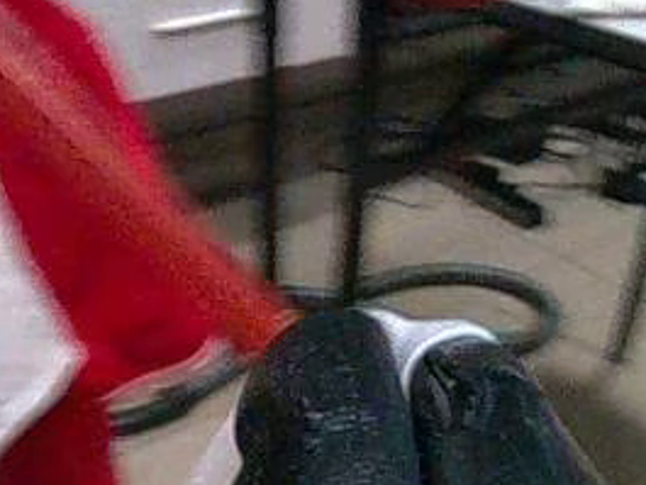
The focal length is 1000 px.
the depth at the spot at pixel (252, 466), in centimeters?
7.1 cm
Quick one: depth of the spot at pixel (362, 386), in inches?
3.0 in
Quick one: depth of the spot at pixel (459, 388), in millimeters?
78 mm
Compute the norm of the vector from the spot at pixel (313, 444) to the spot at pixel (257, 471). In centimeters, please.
0.5 cm
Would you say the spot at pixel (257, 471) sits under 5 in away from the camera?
yes
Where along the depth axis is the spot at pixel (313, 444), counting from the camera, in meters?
0.068 m
